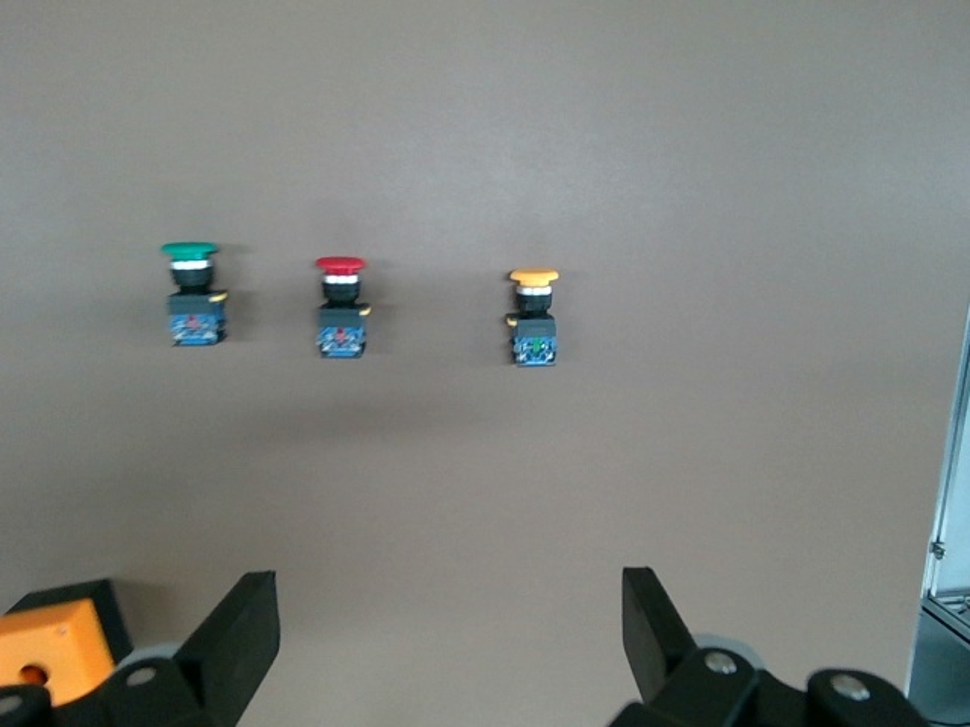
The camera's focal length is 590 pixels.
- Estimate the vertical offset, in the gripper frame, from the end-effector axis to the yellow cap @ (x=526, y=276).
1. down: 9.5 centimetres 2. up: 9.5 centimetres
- 2
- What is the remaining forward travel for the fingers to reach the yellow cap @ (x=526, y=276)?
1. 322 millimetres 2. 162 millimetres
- 1
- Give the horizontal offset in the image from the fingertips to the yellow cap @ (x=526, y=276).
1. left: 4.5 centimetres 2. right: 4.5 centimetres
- 2
